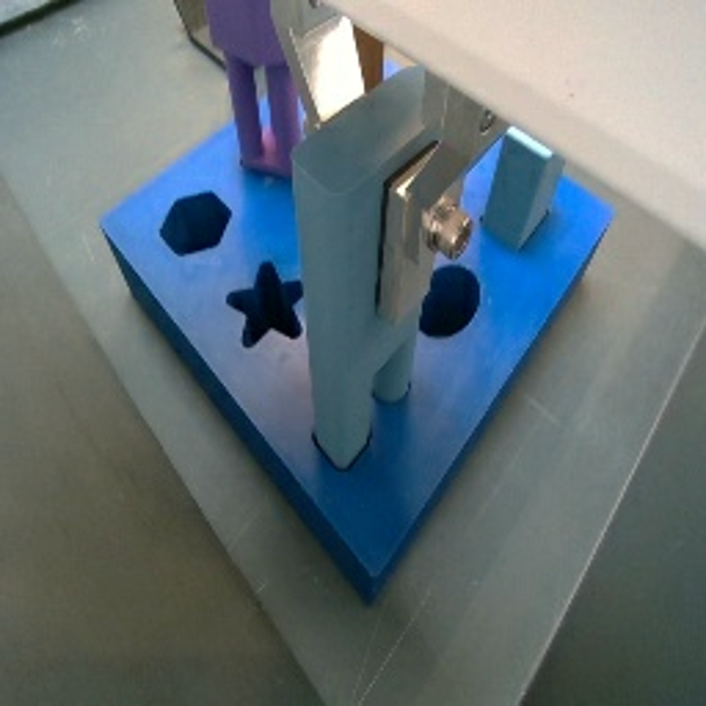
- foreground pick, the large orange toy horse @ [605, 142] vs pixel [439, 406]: not in view
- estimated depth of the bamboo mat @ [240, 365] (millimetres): no bamboo mat in this image
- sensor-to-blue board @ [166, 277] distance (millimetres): 244
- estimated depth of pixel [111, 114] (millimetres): 396
